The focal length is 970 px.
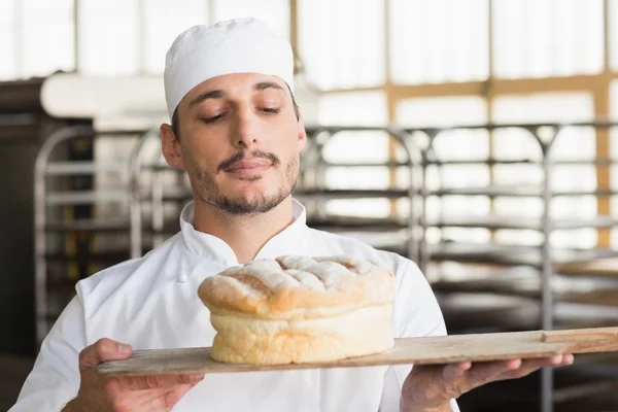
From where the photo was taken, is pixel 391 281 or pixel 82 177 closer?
pixel 391 281

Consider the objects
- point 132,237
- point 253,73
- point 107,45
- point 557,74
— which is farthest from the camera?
point 107,45

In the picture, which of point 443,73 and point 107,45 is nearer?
point 443,73

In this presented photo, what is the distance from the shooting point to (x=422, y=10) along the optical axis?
8227mm

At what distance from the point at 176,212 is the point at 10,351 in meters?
1.33

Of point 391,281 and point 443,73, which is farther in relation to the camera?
point 443,73

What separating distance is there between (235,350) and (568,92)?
6412 mm

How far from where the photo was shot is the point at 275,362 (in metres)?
1.26

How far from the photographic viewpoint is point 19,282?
5.84m

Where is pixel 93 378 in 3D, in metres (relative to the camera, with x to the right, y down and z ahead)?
(-0.31, 0.24, 1.37)

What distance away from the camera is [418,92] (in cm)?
821

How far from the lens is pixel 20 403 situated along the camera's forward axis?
171cm

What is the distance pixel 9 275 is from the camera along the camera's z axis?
5.83 metres

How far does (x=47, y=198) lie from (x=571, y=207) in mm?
4120

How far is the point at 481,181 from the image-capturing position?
25.5 ft

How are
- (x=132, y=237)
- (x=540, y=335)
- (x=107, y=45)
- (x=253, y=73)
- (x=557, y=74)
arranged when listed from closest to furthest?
(x=540, y=335), (x=253, y=73), (x=132, y=237), (x=557, y=74), (x=107, y=45)

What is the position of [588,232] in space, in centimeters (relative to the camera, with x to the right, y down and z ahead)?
(209, 20, 725)

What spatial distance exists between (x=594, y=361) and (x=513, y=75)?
366 centimetres

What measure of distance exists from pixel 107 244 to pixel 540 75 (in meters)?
3.70

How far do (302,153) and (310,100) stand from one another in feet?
1.86

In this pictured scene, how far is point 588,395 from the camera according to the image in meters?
4.53

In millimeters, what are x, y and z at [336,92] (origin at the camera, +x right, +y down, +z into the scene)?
(246, -1027, 8758)

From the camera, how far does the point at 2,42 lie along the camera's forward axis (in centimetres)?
1143
